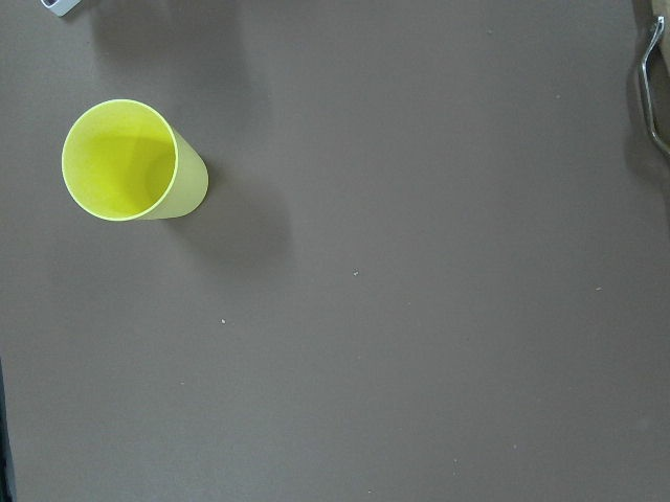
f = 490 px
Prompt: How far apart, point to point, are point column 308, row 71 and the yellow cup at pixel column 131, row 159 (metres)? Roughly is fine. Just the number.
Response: 0.15

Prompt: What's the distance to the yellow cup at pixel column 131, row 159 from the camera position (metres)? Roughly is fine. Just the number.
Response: 0.35

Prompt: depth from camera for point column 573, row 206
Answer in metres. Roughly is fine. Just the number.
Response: 0.35

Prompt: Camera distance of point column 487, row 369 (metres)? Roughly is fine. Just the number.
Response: 0.35

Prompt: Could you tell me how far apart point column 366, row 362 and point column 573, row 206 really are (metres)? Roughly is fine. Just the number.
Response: 0.19

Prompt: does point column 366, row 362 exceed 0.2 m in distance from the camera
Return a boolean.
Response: True

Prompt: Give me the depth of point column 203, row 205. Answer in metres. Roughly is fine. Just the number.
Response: 0.37

